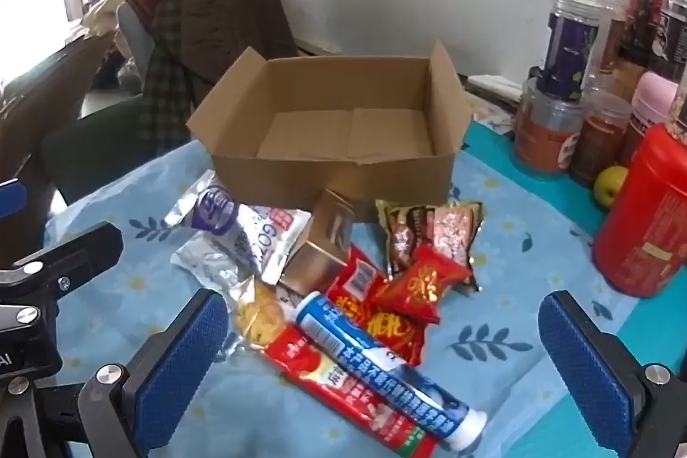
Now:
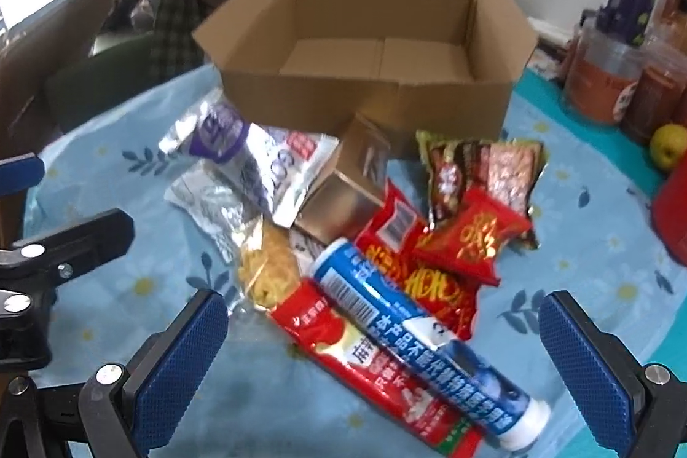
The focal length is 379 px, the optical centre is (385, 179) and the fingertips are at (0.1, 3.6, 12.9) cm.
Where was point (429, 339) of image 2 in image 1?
[383, 363]
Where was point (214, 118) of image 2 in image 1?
[210, 198]
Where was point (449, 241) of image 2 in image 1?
[399, 290]
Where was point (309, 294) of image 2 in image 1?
[292, 334]
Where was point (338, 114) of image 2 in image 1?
[310, 189]
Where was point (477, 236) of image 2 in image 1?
[421, 285]
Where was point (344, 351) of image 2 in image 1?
[321, 377]
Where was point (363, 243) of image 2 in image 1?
[333, 295]
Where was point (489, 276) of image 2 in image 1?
[432, 317]
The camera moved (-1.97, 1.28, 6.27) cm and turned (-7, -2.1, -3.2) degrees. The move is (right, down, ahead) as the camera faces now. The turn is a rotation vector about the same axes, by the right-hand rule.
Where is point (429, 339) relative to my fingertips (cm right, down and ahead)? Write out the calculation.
Same point in image 1: (383, 363)
Lens distortion: too large to triangulate
Depth by eye: about 16.7 cm
Right of the camera: about 2.1 cm
Down from the camera: about 7.5 cm
From the fingertips = (right, down, depth) - fingertips = (2.1, 7.5, 16.7) - (0.1, 3.6, 12.9) = (2.0, 3.9, 3.8) cm
Between the fingers? no
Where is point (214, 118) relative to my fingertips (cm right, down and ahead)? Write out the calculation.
Same point in image 1: (210, 198)
Lens distortion: too large to triangulate
Depth by eye: about 23.2 cm
Right of the camera: about -11.3 cm
Down from the camera: about -4.1 cm
From the fingertips = (right, down, depth) - fingertips = (-11.3, -4.1, 23.2) - (0.1, 3.6, 12.9) = (-11.4, -7.7, 10.3) cm
Between the fingers? no
